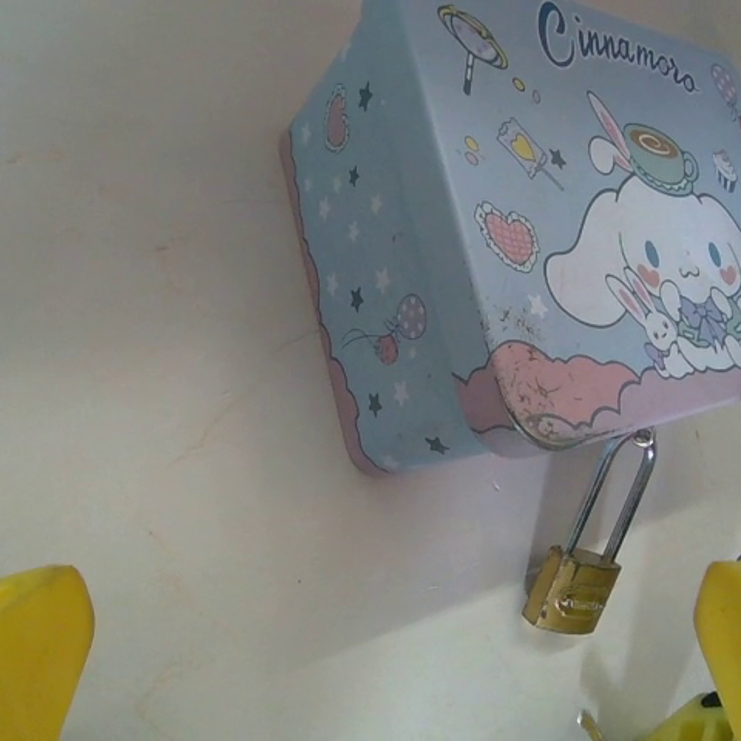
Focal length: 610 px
Operator: Looking at the image, are the gripper's fingertips to the left or to the right of the tiny brass-coloured padlock?
Robot: left
Operator: If the robot moves its gripper to the left, does the gripper head away from the pale blue cartoon box at (558, 261)? Answer yes or no.
Robot: yes
Operator: Assuming the pale blue cartoon box at (558, 261) stays put, should the tiny brass-coloured padlock be carried down or up in the picture to reach it?
Robot: up
Operator: Is 60 mm of forward travel enough to carry the fingertips beyond the point where they line up with the pale blue cartoon box at (558, 261)? Answer yes or no.
Robot: no
Operator: Assess: does a 40 mm forward motion of the gripper leave the fingertips short of the tiny brass-coloured padlock? Answer yes or no.
Robot: yes
